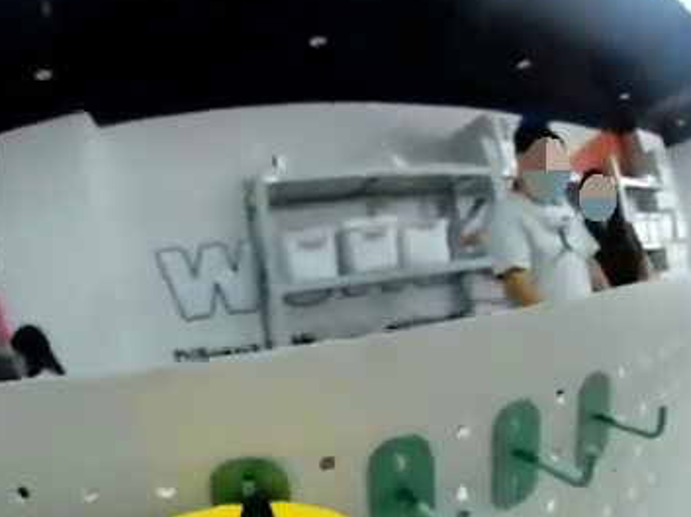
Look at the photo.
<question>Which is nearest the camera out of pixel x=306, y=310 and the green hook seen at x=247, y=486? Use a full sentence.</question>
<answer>In the comparison between pixel x=306, y=310 and the green hook seen at x=247, y=486, the closer to the camera is the green hook seen at x=247, y=486.</answer>
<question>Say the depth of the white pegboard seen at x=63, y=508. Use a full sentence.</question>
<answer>In camera coordinates, the white pegboard seen at x=63, y=508 has a depth of 9.1 centimetres.</answer>
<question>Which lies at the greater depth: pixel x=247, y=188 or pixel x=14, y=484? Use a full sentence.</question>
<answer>Comparing pixel x=247, y=188 with pixel x=14, y=484, the object at greater depth is pixel x=247, y=188.</answer>
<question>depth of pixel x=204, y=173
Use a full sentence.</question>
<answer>The distance from the camera to pixel x=204, y=173 is 253.0 centimetres.</answer>
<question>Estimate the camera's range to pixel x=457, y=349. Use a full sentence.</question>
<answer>Looking through the camera, pixel x=457, y=349 is about 13.7 centimetres away.</answer>
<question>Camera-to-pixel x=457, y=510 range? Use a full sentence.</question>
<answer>In this image, the depth of pixel x=457, y=510 is roughly 13.1 centimetres.</answer>
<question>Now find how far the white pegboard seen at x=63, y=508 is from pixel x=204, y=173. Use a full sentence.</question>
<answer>The direct distance between pixel x=204, y=173 and the white pegboard seen at x=63, y=508 works out to 264.4 centimetres.</answer>
